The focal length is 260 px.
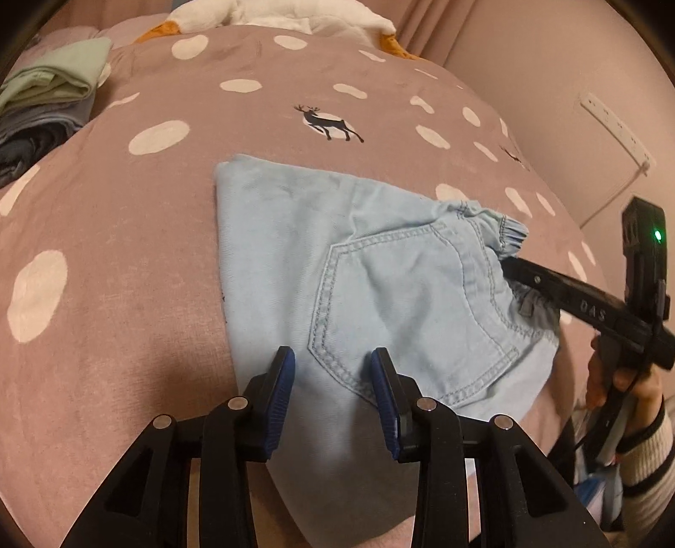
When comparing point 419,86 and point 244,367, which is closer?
point 244,367

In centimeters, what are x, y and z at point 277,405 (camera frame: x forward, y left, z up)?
(8.0, 2.0, -4.4)

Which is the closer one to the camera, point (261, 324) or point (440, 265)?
point (261, 324)

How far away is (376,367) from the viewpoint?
0.102m

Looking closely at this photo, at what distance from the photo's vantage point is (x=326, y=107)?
31.9cm

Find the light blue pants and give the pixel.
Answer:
[337, 269]

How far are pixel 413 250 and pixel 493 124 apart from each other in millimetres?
761

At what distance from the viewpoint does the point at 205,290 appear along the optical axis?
123 millimetres

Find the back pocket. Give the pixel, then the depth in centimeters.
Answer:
[406, 320], 13.0 centimeters

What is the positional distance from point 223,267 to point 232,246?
1.2cm

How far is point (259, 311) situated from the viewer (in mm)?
120

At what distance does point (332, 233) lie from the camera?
0.143m

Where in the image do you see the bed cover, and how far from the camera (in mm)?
(124, 235), 124 mm

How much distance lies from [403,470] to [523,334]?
13.2 cm

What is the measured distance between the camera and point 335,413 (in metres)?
0.103

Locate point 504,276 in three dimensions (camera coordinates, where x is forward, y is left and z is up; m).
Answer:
(0.189, -0.139, 0.000)

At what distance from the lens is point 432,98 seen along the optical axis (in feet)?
1.667

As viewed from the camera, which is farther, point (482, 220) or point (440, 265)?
point (482, 220)

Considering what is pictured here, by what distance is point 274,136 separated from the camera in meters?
0.236

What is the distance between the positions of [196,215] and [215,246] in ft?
0.107
